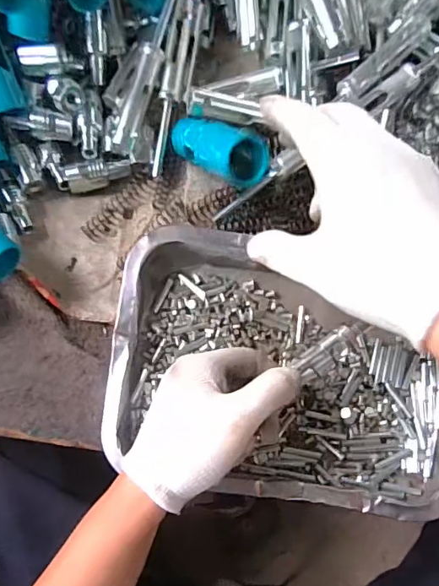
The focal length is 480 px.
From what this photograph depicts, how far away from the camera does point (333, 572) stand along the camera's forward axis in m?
0.805

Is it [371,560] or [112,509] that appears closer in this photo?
[112,509]

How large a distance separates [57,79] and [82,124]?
0.034 meters

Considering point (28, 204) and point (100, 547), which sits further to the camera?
point (28, 204)

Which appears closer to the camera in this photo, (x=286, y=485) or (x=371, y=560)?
(x=286, y=485)

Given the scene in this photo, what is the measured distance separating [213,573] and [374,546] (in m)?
0.304

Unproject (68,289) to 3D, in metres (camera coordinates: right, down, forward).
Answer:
(-0.121, 0.002, 0.396)

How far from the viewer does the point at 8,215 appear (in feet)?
1.345

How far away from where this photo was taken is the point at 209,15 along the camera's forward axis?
48.1cm

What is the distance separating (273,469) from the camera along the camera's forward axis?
0.337 metres

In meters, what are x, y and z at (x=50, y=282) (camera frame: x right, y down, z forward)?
(-0.135, -0.003, 0.394)

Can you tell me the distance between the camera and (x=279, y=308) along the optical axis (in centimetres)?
38.0

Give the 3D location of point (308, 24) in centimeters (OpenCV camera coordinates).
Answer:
(6.7, -19.2, 43.6)

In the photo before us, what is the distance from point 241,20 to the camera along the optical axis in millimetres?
460

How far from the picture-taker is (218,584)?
2.490 ft

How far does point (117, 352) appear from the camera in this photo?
34.6cm

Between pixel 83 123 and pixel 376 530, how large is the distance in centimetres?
79.8

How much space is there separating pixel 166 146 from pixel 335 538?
28.94 inches

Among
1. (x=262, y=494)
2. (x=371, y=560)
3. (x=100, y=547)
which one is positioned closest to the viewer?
(x=100, y=547)

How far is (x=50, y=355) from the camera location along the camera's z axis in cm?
37.6

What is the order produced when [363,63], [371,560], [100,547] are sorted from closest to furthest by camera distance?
[100,547] → [363,63] → [371,560]

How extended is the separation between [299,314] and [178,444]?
0.152 meters

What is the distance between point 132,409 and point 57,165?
0.214m
